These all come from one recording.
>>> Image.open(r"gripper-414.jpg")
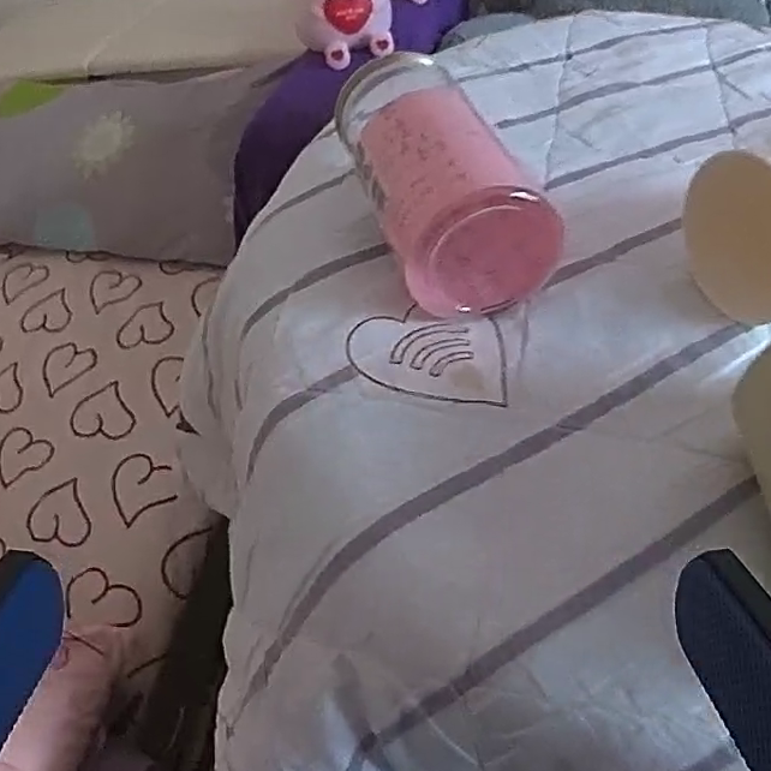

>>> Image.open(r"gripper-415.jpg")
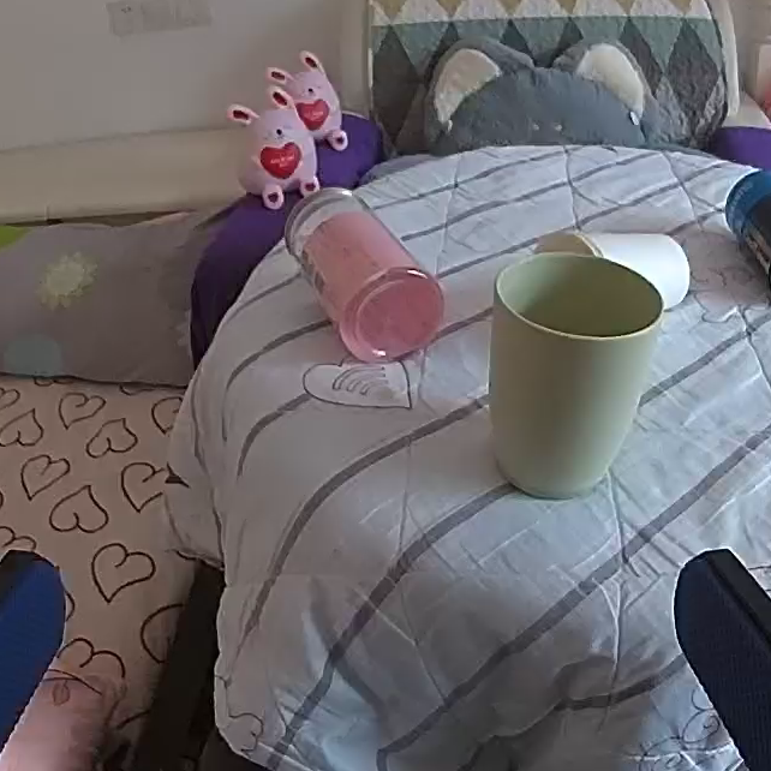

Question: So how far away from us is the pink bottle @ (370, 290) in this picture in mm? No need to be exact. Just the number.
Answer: 434

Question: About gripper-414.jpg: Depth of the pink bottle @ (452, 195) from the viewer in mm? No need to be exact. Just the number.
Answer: 272

